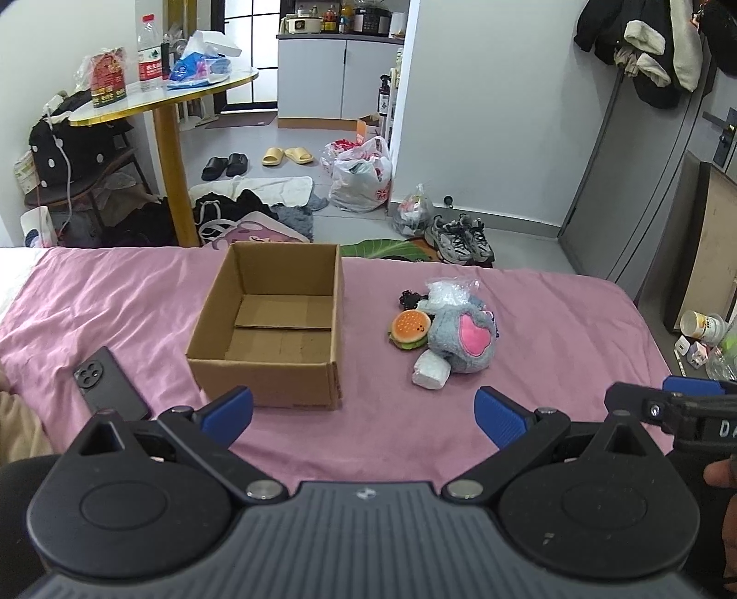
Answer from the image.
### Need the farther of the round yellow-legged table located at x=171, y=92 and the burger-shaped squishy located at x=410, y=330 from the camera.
round yellow-legged table

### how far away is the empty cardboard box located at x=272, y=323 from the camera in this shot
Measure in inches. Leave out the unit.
17.9

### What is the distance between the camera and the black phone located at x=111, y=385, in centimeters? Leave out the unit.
35.6

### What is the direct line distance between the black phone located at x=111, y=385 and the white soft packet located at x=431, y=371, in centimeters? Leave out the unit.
41.9

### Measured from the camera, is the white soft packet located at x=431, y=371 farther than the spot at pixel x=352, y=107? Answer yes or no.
No.

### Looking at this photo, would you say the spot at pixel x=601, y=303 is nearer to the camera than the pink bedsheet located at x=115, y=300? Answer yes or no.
No.

